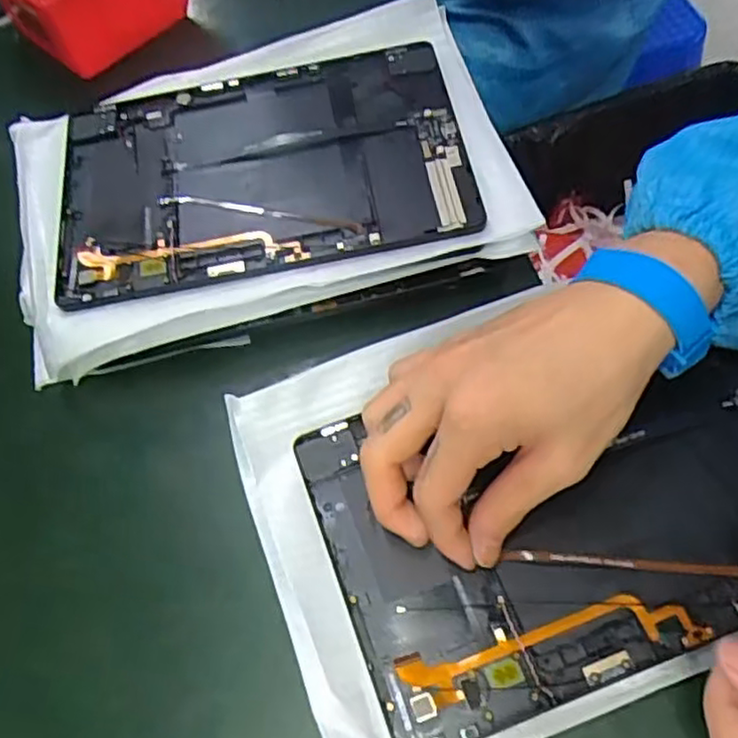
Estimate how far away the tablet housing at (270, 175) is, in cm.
43.5
